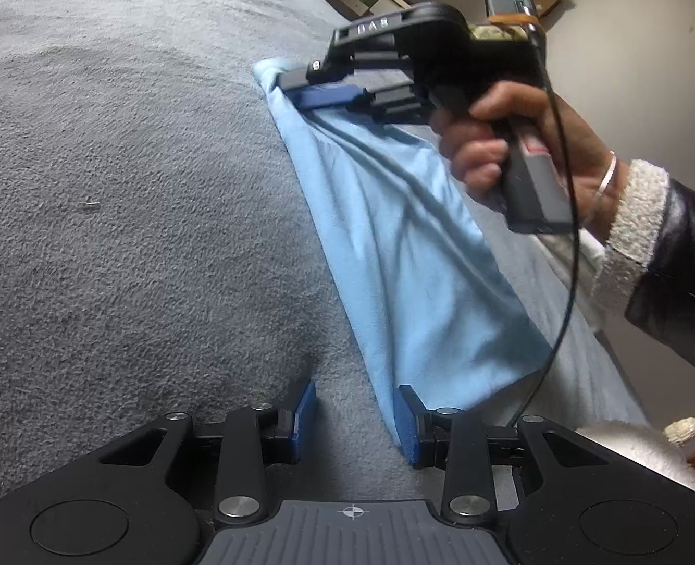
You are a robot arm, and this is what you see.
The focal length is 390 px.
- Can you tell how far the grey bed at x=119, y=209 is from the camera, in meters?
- 0.128 m.
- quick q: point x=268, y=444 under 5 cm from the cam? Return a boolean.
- False
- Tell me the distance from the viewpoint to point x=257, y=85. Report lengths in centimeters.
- 26.6 cm.
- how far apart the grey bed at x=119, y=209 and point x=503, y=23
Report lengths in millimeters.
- 219 mm.
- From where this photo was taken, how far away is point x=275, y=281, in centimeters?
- 16.7 cm.
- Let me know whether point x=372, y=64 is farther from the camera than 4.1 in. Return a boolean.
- True
